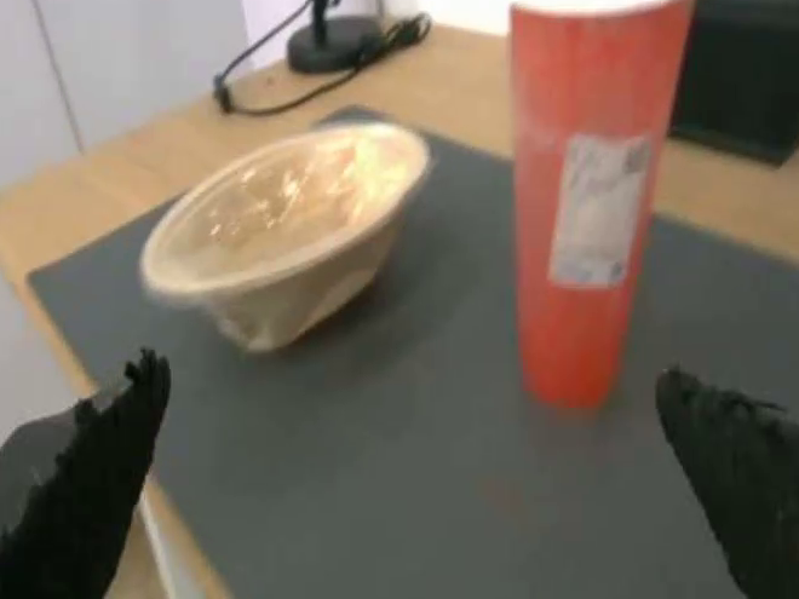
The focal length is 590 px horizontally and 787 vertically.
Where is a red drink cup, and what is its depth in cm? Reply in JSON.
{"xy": [599, 44], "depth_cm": 23.6}
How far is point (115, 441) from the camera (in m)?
0.099
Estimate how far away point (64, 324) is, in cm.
49.2
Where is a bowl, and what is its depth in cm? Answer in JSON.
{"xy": [288, 231], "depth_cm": 46.7}
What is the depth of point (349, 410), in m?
0.378
